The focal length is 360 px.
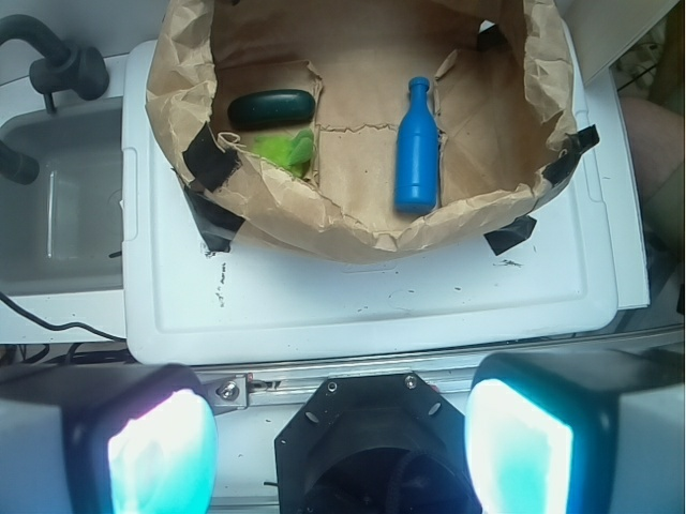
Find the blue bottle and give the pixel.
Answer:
(416, 150)

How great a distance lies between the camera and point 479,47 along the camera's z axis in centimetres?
29.0

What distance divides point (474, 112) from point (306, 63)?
0.490 feet

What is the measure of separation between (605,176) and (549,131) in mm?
143

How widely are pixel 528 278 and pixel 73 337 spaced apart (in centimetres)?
38.8

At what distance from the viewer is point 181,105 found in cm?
18.7

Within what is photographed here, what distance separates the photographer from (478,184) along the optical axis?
0.287 m

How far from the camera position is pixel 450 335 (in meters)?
0.278

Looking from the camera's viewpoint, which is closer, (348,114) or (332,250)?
(332,250)

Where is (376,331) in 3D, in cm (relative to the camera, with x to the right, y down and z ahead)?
(4.0, 5.5, 28.1)

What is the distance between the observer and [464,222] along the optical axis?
16.5cm

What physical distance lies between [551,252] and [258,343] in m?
0.250

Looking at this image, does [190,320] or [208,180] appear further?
[190,320]

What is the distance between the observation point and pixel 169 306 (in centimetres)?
28.9

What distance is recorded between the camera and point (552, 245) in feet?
0.927

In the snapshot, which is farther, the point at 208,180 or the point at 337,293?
the point at 337,293

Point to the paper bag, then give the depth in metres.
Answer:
(322, 230), 0.171 metres

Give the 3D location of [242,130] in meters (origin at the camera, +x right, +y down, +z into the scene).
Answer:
(-0.071, -0.113, 0.300)

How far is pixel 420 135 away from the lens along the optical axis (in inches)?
10.68
